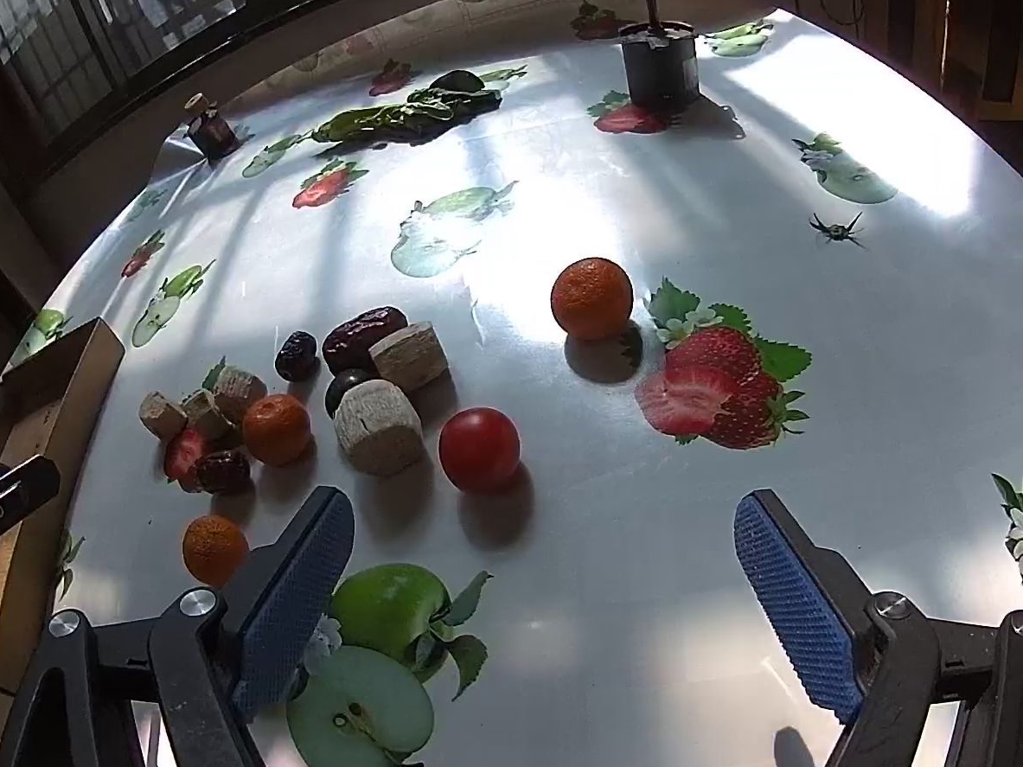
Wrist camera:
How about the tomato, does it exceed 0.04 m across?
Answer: No
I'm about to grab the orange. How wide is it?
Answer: About 0.035 m
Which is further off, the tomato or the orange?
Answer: The orange
